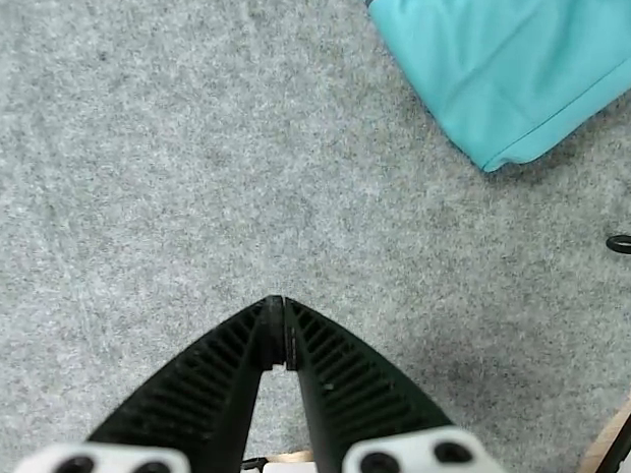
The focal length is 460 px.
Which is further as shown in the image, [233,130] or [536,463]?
[536,463]

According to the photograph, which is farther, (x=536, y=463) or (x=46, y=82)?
(x=536, y=463)

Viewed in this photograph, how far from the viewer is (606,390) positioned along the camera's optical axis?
0.25m

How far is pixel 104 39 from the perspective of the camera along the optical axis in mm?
213

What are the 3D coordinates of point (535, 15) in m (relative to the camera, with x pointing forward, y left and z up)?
(0.184, -0.086, 0.086)

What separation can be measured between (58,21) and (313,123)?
0.13 m

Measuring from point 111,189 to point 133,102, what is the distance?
44mm

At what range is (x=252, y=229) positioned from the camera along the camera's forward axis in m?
0.23

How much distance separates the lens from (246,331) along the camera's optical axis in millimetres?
118

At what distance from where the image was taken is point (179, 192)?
228mm

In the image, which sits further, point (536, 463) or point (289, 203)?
point (536, 463)

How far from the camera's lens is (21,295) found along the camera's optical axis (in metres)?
0.24

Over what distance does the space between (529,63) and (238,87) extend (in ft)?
0.41

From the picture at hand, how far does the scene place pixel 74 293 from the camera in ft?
0.78

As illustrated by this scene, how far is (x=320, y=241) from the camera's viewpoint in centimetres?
23.4

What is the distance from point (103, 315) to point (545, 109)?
0.23m

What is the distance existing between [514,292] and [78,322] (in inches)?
8.90

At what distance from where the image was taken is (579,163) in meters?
0.23

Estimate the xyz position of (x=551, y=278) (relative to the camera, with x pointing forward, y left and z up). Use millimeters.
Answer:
(239, -119, -21)

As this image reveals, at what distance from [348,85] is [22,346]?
216 millimetres

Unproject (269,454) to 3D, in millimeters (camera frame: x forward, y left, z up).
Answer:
(254, 25, -119)
